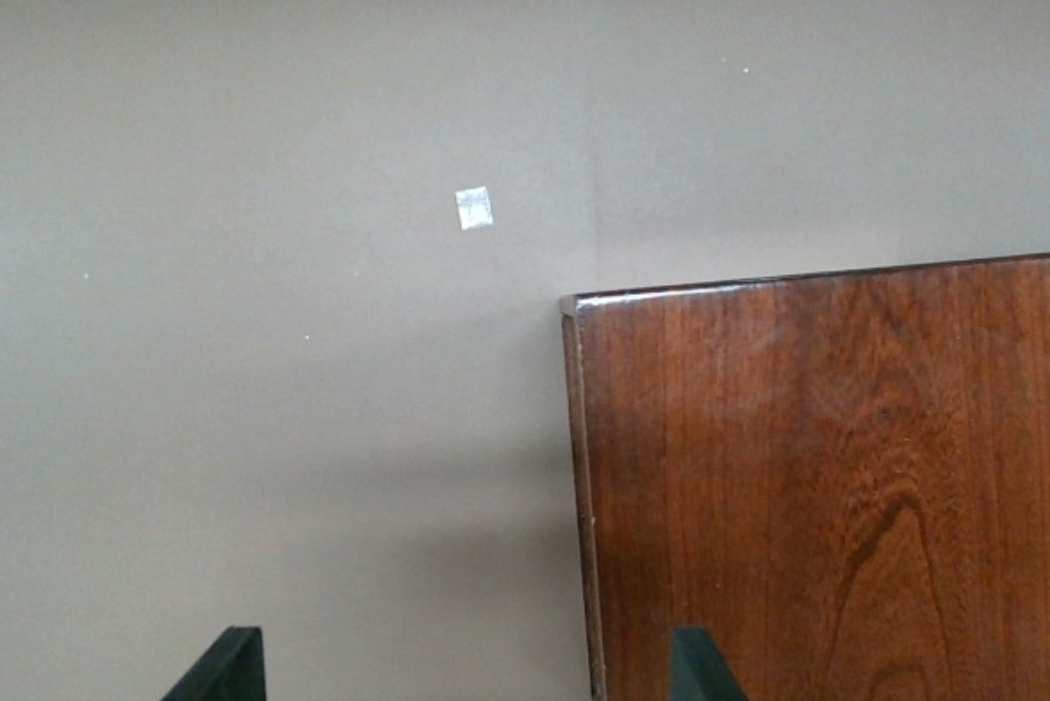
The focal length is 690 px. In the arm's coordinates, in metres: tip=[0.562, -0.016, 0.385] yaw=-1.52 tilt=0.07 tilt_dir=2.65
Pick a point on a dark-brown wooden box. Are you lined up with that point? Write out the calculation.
Dark-brown wooden box: at (828, 461)
Spot straight below the gripper: (514, 399)
Gap right in the picture ≈ 0.160 m
Gap up in the picture ≈ 0.000 m
Picture right, in the arm's axes = (cos(yaw), sin(yaw)) = (cos(-1.52), sin(-1.52)) = (0.051, -0.999)
Picture up, in the arm's axes = (-sin(yaw), cos(yaw)) = (0.999, 0.051)
Move = gap right × picture right + gap up × picture up = 0.160 × (0.051, -0.999) + 0.000 × (0.999, 0.051) = (0.008, -0.160) m
Goal = tip + move = (0.562, -0.016) + (0.008, -0.160) = (0.570, -0.176) m
Distance to move = √(0.008² + (-0.160)²) = 0.160 m
Lined up (within 0.02 m)? 0.160 ≥ 0.02, so no
